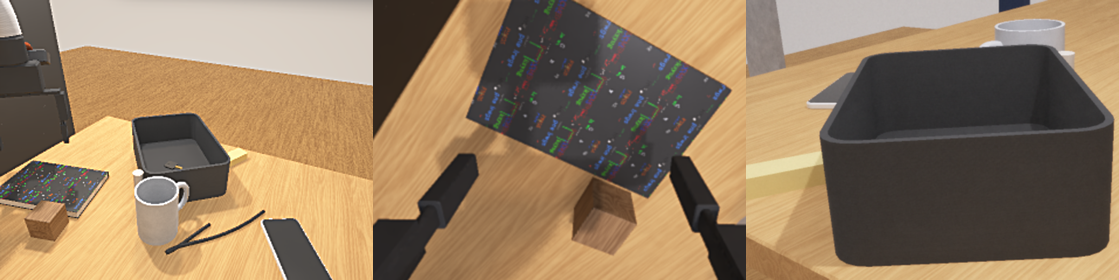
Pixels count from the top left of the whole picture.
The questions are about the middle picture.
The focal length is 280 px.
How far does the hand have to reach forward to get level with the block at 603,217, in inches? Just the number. 2.6
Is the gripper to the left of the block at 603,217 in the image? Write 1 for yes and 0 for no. 1
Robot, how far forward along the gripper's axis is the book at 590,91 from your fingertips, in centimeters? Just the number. 9.4
